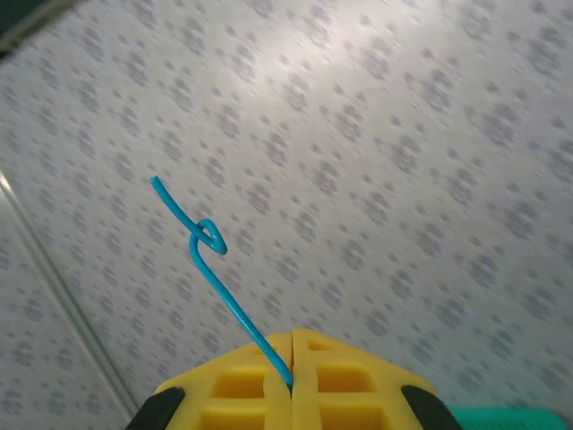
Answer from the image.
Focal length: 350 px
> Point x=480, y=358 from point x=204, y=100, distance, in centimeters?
About 59.1cm
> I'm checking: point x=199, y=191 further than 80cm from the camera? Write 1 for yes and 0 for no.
0
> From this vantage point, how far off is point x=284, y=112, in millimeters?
About 506mm
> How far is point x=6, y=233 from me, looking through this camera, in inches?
About 28.8in
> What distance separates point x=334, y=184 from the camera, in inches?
About 20.5in
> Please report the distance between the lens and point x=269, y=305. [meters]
About 0.640m
